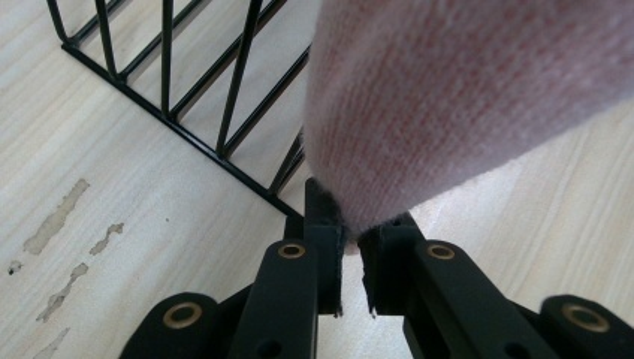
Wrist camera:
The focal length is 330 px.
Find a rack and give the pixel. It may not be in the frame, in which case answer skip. column 166, row 80
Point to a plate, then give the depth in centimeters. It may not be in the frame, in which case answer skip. skip
